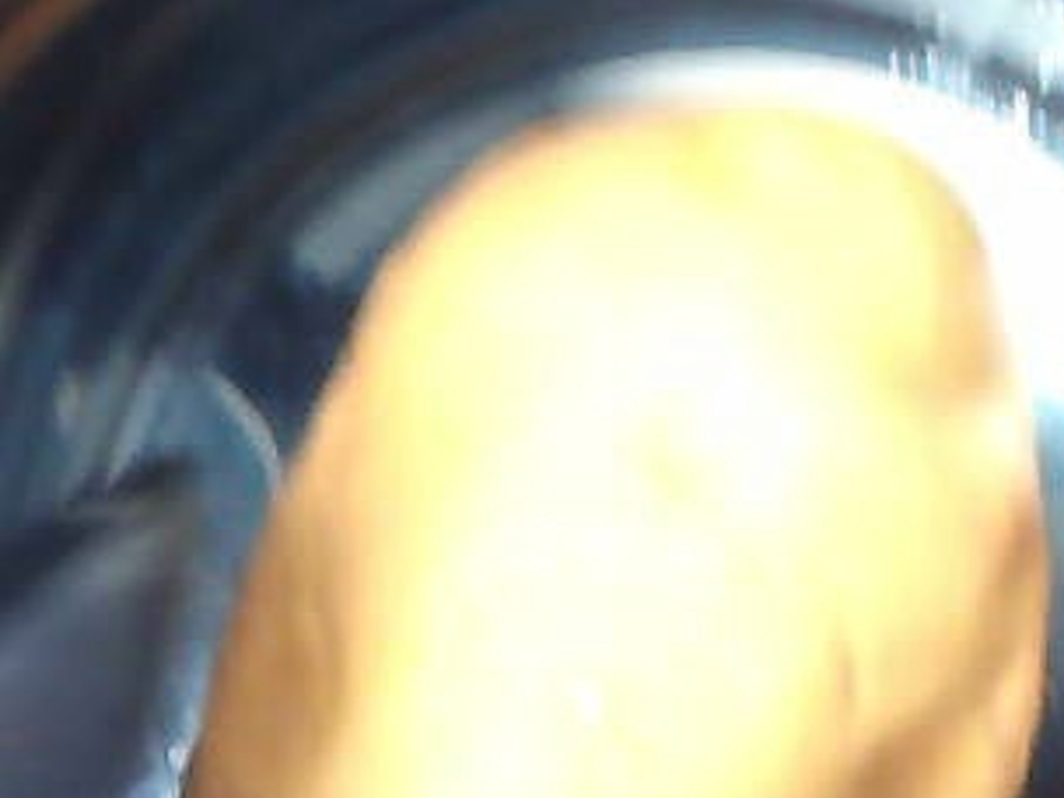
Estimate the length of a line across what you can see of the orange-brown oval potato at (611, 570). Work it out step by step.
True size ~ 5.3 cm
Edge pixels: (250, 570), (1044, 570)
Size in pixels = 1044 - 250 = 794 px
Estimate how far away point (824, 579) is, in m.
0.093
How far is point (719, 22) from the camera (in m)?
0.191
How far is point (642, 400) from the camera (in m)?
0.096
